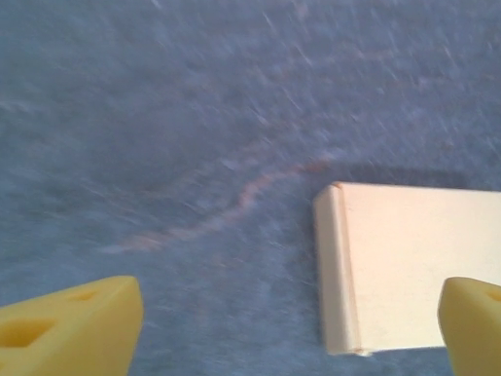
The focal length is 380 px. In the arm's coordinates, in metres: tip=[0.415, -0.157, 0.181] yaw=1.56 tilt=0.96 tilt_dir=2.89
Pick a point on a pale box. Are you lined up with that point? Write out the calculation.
Pale box: pixel (390, 241)
Spot straight below the gripper: (207, 327)
Error right in the picture ≈ 0.109 m
Error up in the picture ≈ 0.050 m
Picture right, in the arm's axes = (cos(yaw), sin(yaw)) = (cos(1.56), sin(1.56)) = (0.011, 1.000)
Picture up, in the arm's axes = (-sin(yaw), cos(yaw)) = (-1.000, 0.011)
Move = error right × picture right + error up × picture up = 0.109 × (0.011, 1.000) + 0.050 × (-1.000, 0.011) = (-0.049, 0.110) m
New position = tip + move = (0.415, -0.157) + (-0.049, 0.110) = (0.366, -0.047) m
Distance to move = √((-0.049)² + 0.110²) = 0.120 m
Lined up (within 0.02 m)? 0.120 ≥ 0.02, so no
